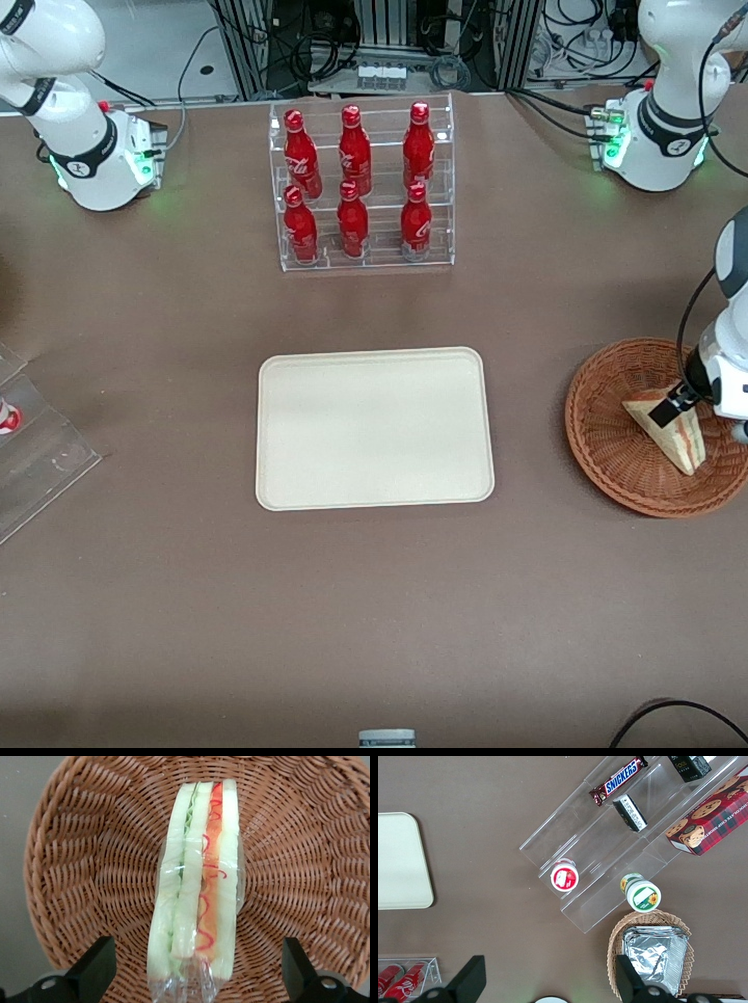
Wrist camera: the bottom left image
### What advance is still needed to bring the fingertips level with the wrapped sandwich located at (197, 898)?
0.8 cm

### Is moving up or moving down in the wrist cam view what aims the gripper at the basket located at (322, 854)?
[A] down
[B] up
B

### Compared with the jaws, is the basket located at (322, 854) on the left or the right?
[A] left
[B] right
B

### The wrapped sandwich located at (197, 898) — how much sideways and how much up or down to line up?
[A] left 0.3 cm, up 2.3 cm
[B] left 0.3 cm, down 2.3 cm
A

### Forward gap along the gripper's axis between gripper tips and the basket located at (322, 854)?
[A] 10.1 cm
[B] 5.8 cm
[C] 1.9 cm
[D] 3.3 cm
A

